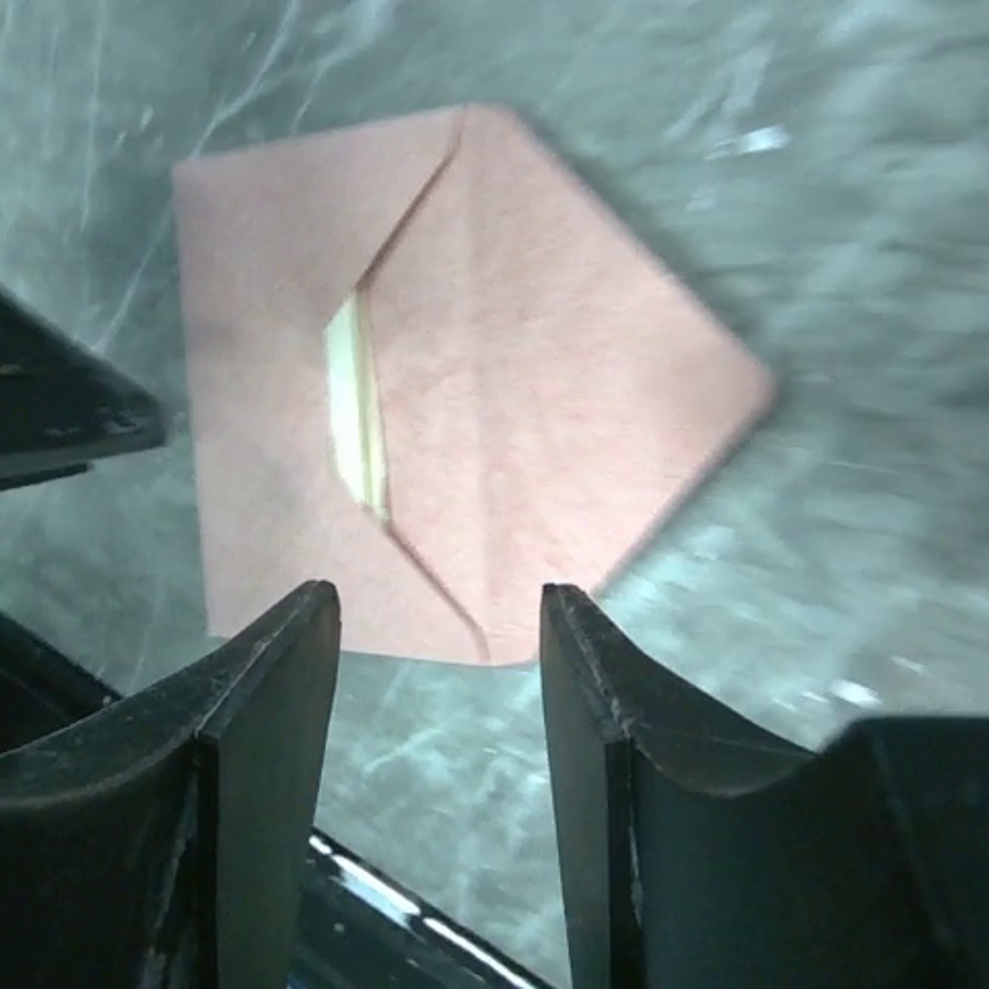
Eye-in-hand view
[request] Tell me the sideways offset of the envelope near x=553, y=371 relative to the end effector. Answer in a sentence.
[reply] The side-to-side move that centers the gripper on the envelope near x=553, y=371 is 1.1 inches right.
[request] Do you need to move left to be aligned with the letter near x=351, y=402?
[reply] Yes.
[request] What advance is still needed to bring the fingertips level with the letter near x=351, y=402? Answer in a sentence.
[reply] Projected onto the approach axis, the distance from the fingertips to the letter near x=351, y=402 comes to 4.8 inches.
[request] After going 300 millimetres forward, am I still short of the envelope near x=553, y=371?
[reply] No.
